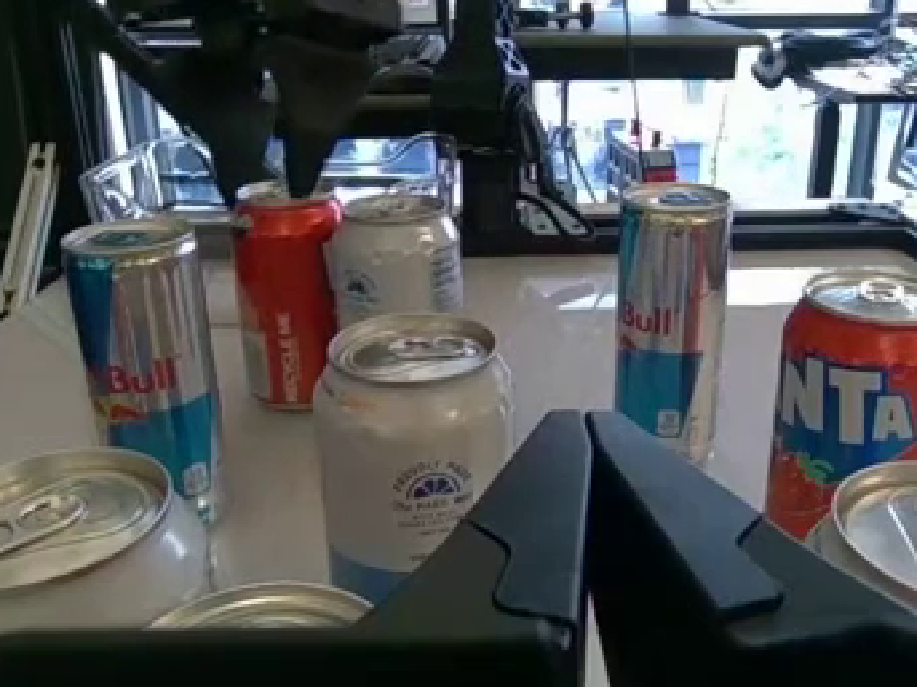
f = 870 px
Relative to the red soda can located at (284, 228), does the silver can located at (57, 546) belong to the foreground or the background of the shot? the foreground
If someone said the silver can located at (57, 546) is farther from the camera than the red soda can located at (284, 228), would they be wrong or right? wrong
